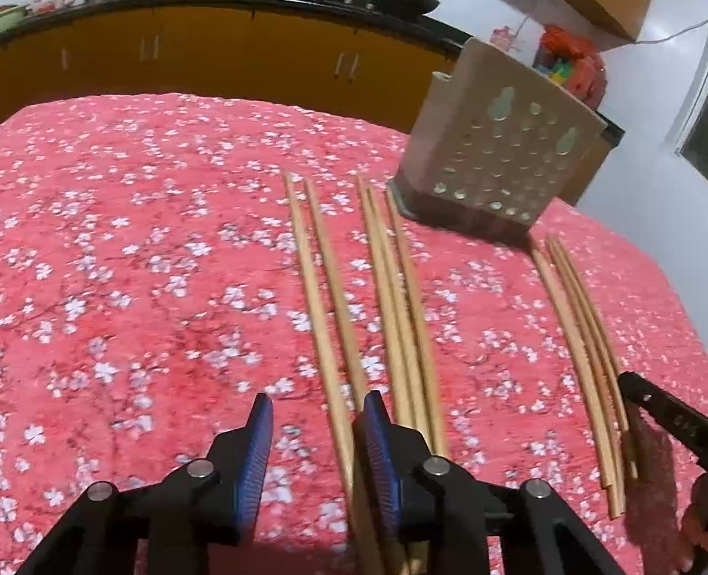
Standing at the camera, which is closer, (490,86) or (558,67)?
(490,86)

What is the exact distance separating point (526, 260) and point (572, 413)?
144 mm

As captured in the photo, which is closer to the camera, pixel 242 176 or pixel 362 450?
pixel 362 450

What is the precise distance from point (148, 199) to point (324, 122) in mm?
218

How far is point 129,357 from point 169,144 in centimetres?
19.7

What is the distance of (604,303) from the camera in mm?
290

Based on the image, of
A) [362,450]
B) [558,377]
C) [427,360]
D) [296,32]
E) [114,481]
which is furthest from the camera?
[296,32]

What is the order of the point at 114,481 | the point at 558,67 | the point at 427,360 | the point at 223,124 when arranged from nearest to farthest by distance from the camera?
1. the point at 114,481
2. the point at 427,360
3. the point at 223,124
4. the point at 558,67

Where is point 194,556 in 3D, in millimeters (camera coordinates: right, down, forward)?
(-28, 49, 43)

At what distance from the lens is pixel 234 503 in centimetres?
6.1

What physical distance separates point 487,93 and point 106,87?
1.460 metres

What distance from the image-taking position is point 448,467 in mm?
75

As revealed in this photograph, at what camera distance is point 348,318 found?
6.54 inches

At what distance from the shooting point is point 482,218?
0.851 ft

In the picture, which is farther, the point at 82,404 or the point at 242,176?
the point at 242,176

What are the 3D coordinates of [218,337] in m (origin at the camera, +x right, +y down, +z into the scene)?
(-0.058, 0.021, 0.139)

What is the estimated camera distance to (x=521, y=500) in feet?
0.208

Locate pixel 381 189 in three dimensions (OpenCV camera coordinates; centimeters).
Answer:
(2.3, -7.9, 27.0)

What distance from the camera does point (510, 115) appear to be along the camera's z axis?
7.50 inches

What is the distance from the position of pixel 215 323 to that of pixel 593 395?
24.2 centimetres

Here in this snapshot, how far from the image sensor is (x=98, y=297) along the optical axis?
0.130 m

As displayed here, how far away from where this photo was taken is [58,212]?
15.4 cm

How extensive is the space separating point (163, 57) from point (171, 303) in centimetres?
133.2
